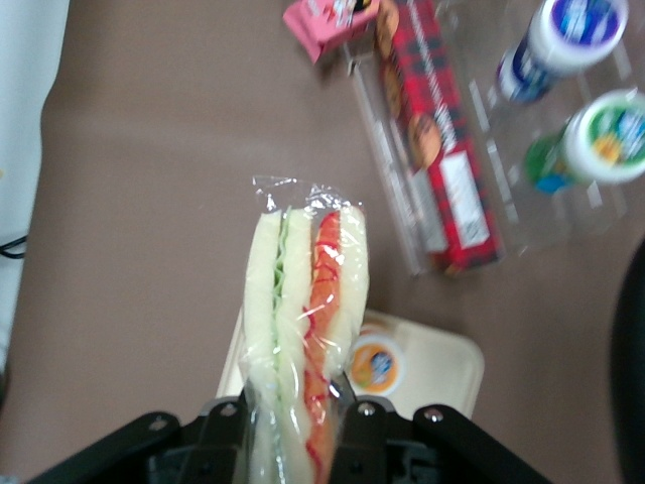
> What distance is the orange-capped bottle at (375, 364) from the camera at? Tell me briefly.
Looks like 34.3 centimeters.
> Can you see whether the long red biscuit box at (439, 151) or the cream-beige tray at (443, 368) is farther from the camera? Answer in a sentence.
The cream-beige tray is deeper.
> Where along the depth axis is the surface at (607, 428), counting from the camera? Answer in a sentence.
I'd estimate 40.9 centimeters.
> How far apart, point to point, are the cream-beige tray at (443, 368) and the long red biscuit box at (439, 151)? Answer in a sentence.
It comes to 23.7 centimeters.
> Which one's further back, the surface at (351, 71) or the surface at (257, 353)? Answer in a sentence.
The surface at (351, 71) is further.
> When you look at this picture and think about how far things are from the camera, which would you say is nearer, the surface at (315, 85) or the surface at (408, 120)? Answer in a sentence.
I'd say the surface at (408, 120).
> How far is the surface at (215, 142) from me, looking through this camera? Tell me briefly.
Approximately 44.2 centimeters.
